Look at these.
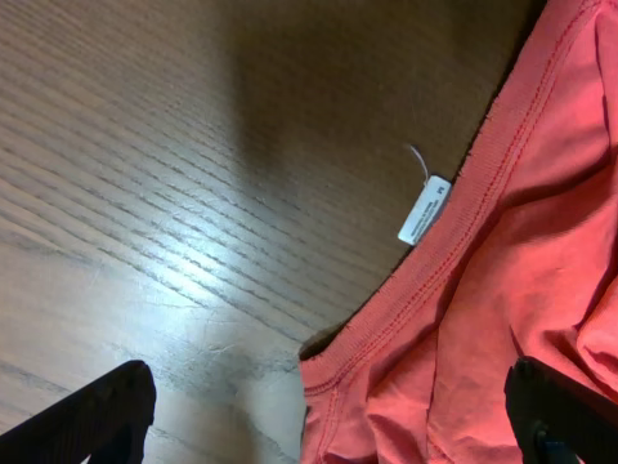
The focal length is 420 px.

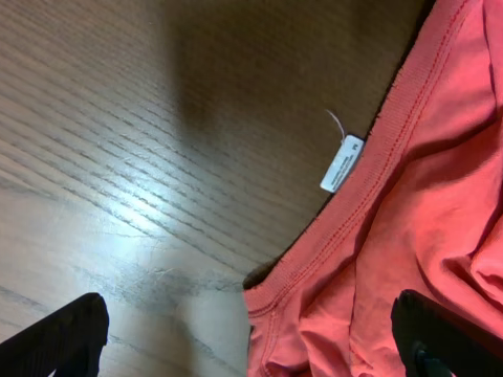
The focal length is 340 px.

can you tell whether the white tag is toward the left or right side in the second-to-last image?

right

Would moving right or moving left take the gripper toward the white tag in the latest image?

right

